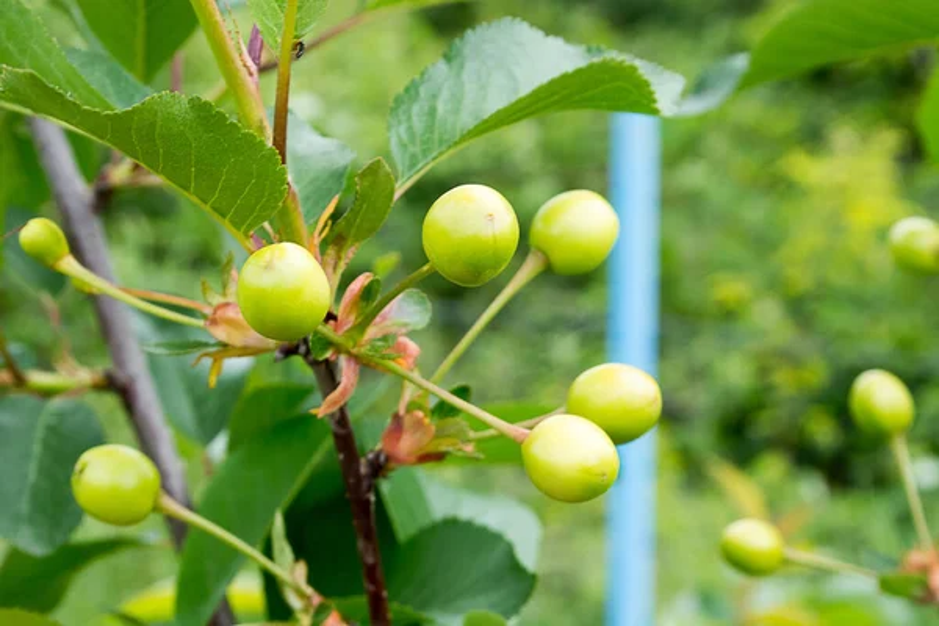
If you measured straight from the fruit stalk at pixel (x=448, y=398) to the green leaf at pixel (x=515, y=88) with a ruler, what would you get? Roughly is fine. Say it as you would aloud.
five centimetres
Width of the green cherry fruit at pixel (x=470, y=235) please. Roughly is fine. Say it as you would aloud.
one centimetre
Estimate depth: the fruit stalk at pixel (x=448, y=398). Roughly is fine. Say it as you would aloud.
eighteen centimetres
